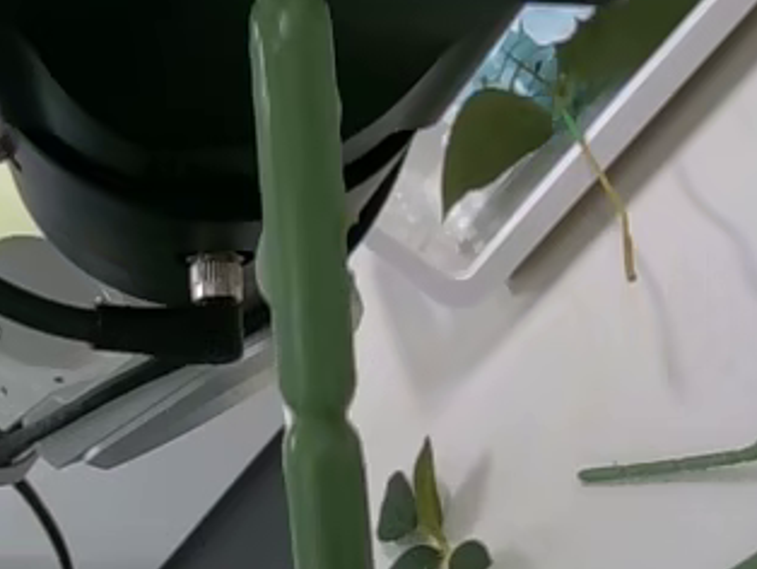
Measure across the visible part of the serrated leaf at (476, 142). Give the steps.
True size ~ 7.5 cm
Edges: (441, 168), (533, 101)
Size in the image = sqrt((533 - 441)**2 + (168 - 101)**2) = 114 px
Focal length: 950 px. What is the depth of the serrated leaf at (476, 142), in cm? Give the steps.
Depth = focal length * true size / size in the image = 950 * 7.5 / 114 = 62.5 cm
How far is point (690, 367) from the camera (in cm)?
44.4
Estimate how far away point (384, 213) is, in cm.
65.1
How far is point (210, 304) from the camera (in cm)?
18.2
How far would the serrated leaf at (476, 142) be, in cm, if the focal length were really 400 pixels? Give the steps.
Depth = focal length * true size / size in the image = 400 * 7.5 / 114 = 26.3 cm
